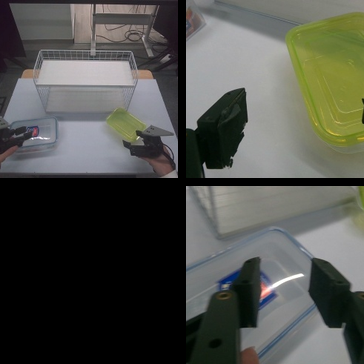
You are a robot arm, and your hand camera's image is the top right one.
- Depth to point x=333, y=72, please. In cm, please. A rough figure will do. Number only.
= 20
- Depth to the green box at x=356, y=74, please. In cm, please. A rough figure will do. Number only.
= 19
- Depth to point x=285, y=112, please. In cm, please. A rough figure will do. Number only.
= 19
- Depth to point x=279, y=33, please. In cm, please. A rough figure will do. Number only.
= 28
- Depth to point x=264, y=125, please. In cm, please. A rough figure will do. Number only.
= 19
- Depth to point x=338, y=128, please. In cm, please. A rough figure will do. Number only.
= 16
